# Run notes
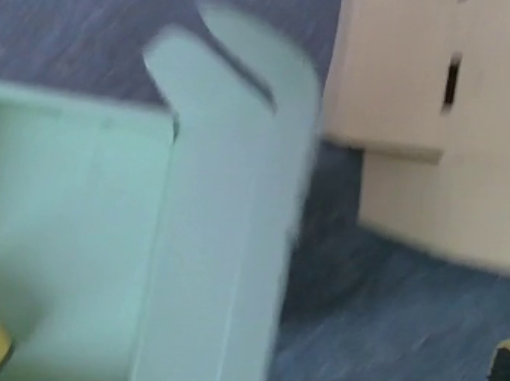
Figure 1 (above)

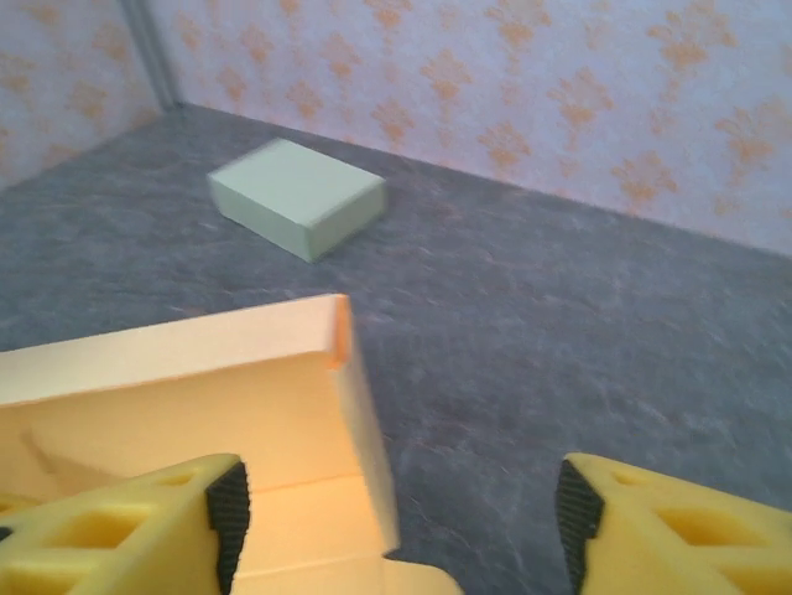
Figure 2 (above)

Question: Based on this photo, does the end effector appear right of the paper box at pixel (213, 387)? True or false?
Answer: True

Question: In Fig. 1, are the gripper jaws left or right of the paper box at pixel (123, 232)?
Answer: right

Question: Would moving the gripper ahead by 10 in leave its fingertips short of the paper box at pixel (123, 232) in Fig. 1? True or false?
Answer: False

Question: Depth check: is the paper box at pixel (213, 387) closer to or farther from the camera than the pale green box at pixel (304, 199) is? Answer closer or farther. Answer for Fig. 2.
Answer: closer

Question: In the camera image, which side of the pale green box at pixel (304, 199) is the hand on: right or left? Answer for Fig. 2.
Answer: right

